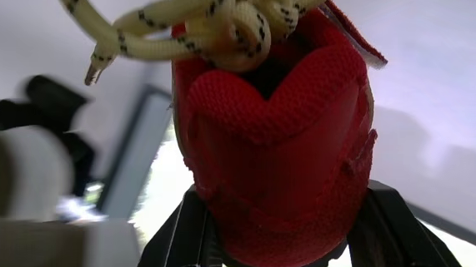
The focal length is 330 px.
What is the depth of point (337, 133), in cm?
6.7
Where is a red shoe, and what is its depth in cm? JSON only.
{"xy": [277, 138], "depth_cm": 6.2}
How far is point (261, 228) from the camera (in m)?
0.08
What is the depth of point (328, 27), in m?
0.07
